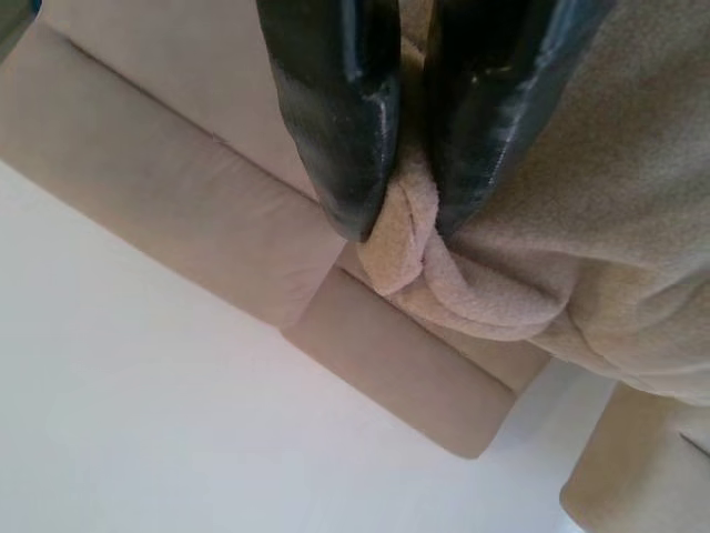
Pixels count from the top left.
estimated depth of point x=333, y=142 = 0.06 metres
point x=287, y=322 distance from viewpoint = 0.81 metres
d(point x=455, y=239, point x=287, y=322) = 0.73 metres
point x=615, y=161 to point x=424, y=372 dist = 0.82 metres
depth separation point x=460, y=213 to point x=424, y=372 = 0.80 metres
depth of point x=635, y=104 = 0.09 metres
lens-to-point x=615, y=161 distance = 0.09 metres
